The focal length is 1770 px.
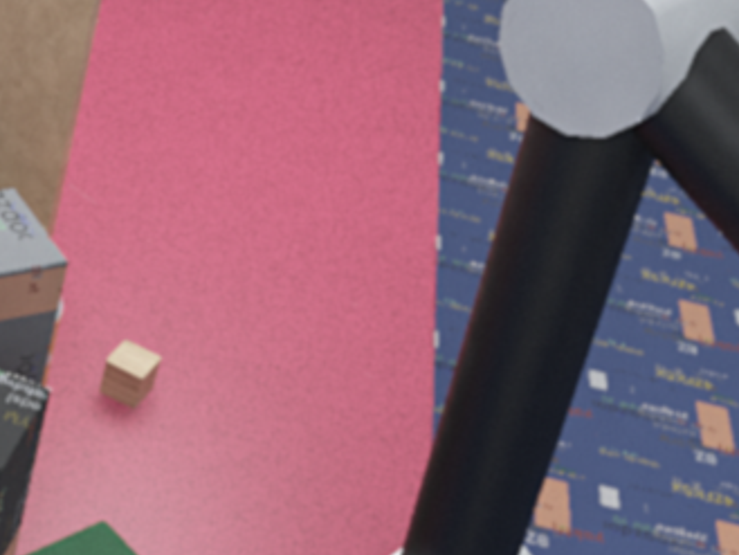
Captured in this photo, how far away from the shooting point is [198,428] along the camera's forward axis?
1.19 meters

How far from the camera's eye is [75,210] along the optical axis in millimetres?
1344

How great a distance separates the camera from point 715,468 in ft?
7.73

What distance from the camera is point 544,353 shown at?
0.72 m

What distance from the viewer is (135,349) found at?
1.19m
